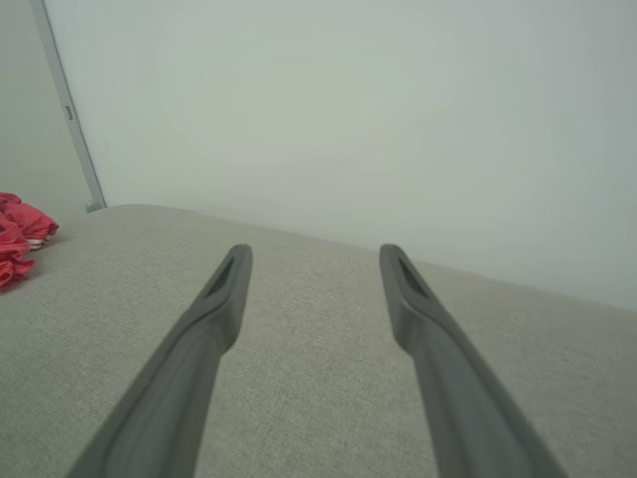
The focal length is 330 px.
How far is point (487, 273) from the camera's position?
1.851ft

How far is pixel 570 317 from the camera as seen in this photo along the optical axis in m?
0.339

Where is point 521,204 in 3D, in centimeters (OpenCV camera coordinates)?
(31.2, -5.3, 49.8)

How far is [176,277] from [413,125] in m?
0.415

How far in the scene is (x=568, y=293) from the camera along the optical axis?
520 mm

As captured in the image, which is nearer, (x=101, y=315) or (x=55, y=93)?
(x=101, y=315)

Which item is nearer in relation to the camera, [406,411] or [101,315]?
[406,411]

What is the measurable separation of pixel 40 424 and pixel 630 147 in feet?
2.291

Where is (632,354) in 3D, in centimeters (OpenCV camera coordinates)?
(29.2, 10.8, 29.3)

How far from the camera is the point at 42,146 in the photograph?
799mm

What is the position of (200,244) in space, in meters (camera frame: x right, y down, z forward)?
(-0.173, 0.008, 0.467)

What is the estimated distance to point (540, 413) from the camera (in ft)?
0.785

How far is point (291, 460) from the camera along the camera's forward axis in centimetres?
21.2

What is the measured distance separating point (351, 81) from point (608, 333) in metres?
0.473

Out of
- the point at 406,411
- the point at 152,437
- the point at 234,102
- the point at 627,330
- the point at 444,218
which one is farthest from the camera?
the point at 234,102

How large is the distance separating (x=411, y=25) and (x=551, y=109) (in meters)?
0.227

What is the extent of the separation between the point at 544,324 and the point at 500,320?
45 millimetres

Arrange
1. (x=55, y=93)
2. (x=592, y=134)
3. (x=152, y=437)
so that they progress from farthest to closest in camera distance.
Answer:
(x=55, y=93) > (x=592, y=134) > (x=152, y=437)

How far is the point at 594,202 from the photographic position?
457mm

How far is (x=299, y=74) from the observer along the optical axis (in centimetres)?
55.5

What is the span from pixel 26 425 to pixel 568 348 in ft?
1.512

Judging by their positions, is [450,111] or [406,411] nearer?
[406,411]

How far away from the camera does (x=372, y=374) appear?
268 millimetres
